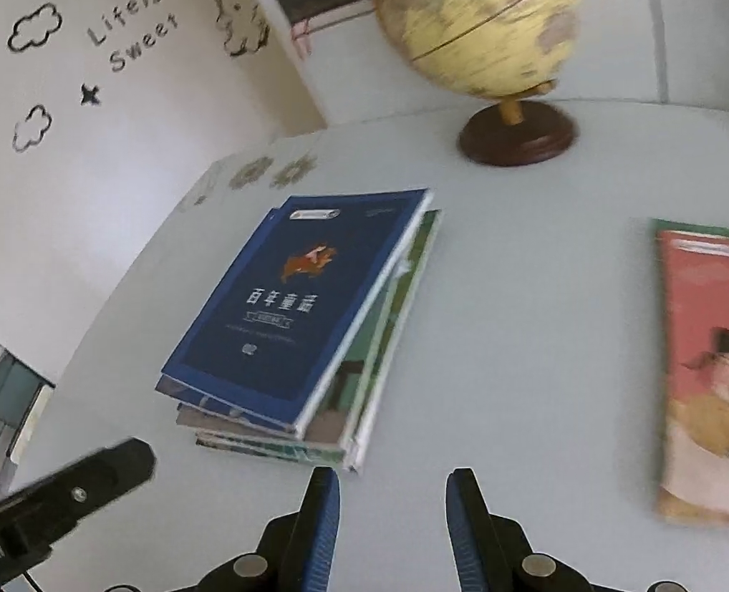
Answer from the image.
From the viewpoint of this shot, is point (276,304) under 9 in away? no
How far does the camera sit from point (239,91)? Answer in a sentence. It's about 74.1 in away.
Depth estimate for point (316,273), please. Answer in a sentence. It's about 13.9 in away.
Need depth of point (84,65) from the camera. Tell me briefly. About 47.9 in.
